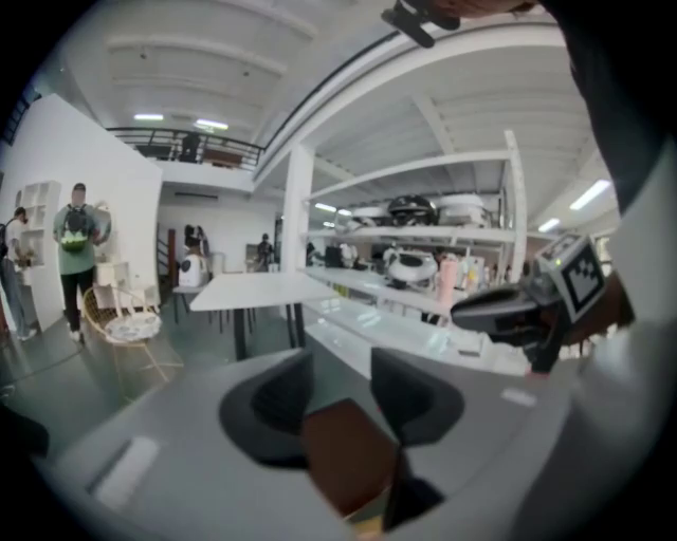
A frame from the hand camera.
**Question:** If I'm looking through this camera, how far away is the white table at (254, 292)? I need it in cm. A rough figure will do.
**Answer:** 76 centimetres.

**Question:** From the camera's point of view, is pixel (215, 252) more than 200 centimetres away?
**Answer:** Yes.

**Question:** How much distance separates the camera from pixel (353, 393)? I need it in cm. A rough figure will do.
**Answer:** 97 centimetres.

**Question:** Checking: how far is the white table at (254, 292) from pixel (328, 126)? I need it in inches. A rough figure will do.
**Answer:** 71 inches.

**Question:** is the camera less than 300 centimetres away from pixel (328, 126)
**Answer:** Yes.

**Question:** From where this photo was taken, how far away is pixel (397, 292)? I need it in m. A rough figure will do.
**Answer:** 1.02 metres.

